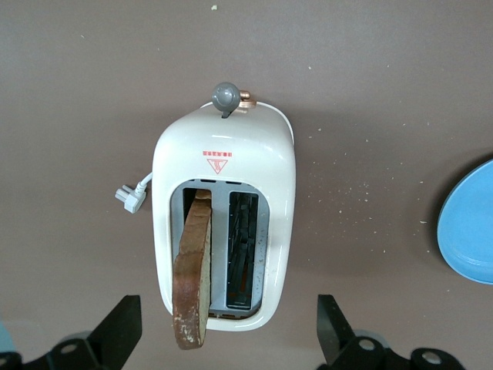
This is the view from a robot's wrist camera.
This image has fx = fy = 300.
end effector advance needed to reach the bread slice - 0.055 metres.
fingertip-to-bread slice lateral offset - 0.031 metres to the left.
